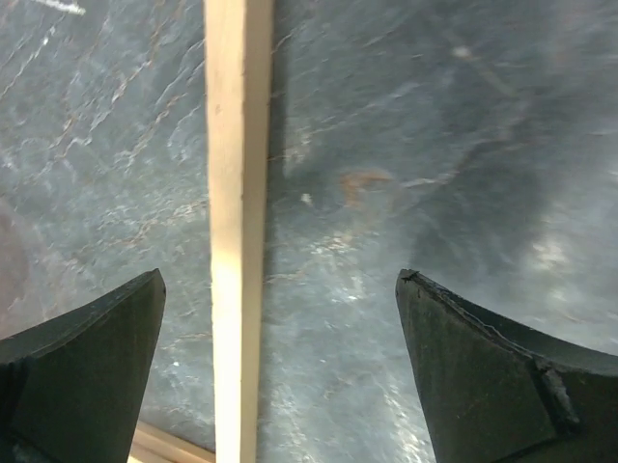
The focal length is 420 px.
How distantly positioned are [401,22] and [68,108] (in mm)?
154

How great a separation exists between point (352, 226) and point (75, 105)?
140mm

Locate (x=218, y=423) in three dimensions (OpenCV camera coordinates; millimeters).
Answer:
(-49, 104, 220)

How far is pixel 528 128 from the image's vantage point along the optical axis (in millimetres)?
132

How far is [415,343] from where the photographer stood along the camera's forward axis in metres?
0.133

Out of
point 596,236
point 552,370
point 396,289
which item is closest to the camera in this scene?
point 552,370

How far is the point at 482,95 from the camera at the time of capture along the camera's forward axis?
0.132 metres

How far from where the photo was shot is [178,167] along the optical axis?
0.181 meters

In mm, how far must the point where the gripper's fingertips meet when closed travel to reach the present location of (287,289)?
38

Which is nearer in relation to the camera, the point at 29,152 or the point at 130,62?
the point at 130,62

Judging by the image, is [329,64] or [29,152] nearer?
[329,64]

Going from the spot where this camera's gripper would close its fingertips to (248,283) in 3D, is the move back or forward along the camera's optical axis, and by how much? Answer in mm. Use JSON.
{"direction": "forward", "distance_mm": 32}

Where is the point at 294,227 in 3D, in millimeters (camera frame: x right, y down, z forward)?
(-6, -2, 173)

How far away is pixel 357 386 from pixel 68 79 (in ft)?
0.635

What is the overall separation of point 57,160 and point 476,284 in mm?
203

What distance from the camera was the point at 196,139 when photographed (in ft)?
0.566

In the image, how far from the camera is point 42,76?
0.615ft

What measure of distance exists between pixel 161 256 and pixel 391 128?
12.7cm

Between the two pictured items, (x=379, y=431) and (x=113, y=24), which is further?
(x=379, y=431)

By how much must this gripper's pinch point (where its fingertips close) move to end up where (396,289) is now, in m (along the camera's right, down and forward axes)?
(0.044, 0.005, 0.015)

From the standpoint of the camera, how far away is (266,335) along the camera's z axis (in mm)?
201

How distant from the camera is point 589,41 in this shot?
0.119 m

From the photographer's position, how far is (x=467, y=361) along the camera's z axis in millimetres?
96

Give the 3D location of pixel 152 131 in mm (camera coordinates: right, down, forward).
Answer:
(-69, -44, 179)

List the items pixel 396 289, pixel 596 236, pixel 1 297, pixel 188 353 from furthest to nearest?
pixel 1 297, pixel 188 353, pixel 396 289, pixel 596 236

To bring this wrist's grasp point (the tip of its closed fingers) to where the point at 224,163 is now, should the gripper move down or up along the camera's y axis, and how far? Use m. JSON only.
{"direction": "up", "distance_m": 0.043}

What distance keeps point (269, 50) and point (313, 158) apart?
1.63 inches
